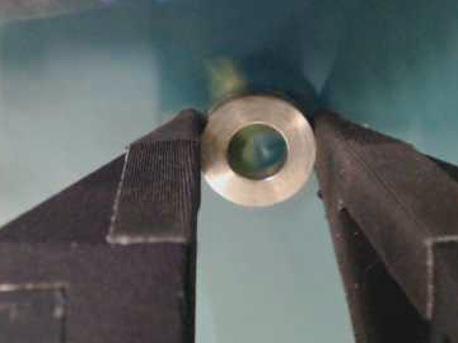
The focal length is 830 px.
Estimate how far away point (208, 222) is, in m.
0.187
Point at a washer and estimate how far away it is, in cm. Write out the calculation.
Position in the image: (258, 147)
Edges: (258, 95), (258, 206)
Size in pixels = 206 − 95 = 111 px
Actual size ≈ 2.3 cm
Depth = focal length × actual size / size in pixels = 830 × 2.3 / 111 = 17.2 cm
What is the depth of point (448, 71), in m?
0.174
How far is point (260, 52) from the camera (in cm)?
17.2
